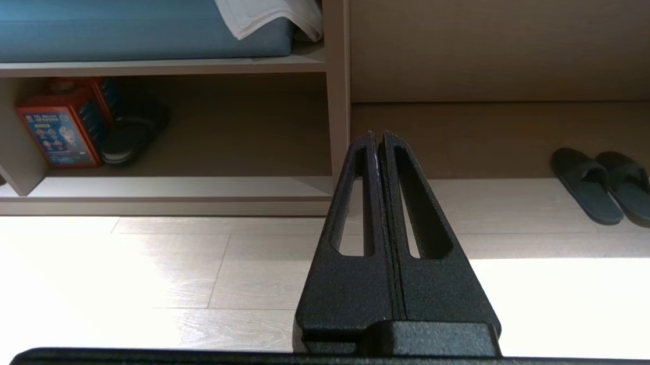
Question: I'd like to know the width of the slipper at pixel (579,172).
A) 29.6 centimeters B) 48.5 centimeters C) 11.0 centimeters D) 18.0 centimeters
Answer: C

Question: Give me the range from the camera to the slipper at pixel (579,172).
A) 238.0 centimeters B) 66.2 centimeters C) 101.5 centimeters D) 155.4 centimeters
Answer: C

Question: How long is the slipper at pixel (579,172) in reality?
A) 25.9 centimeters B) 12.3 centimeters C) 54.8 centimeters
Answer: A

